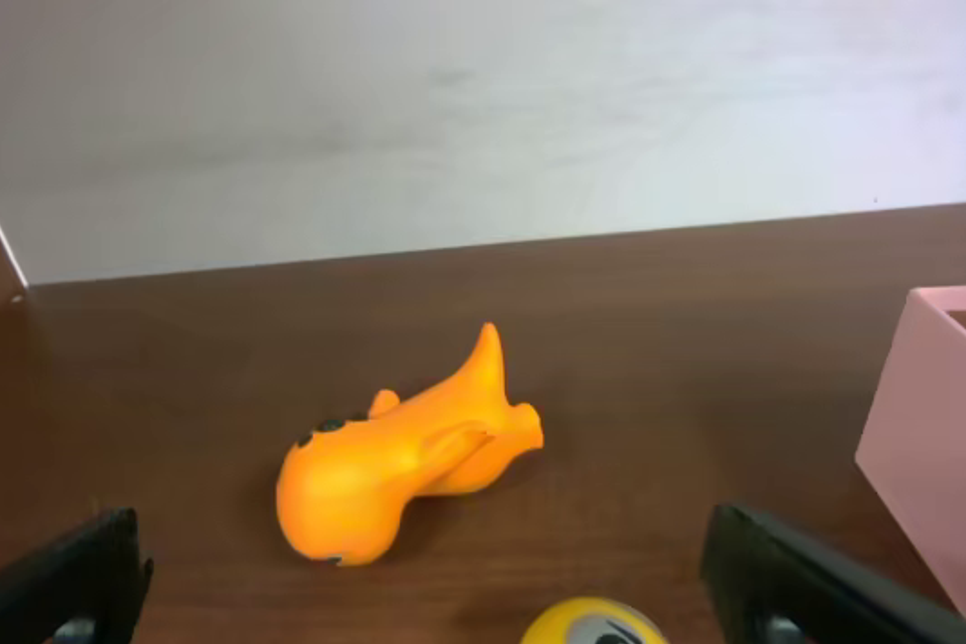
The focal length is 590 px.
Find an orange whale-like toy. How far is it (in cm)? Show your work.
Position in the image: (435, 444)
Endpoints: (284, 531), (503, 397)
Span in pixels = sqrt((503 - 284)^2 + (531 - 397)^2) = 257 px
True span: about 12.6 cm
Depth = focal length * true span / span in pixels = 590 * 12.6 / 257 = 28.9 cm
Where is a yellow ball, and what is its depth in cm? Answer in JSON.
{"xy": [587, 623], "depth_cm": 19.5}
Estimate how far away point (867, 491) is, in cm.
29.3
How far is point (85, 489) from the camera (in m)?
0.372
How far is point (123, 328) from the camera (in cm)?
56.6
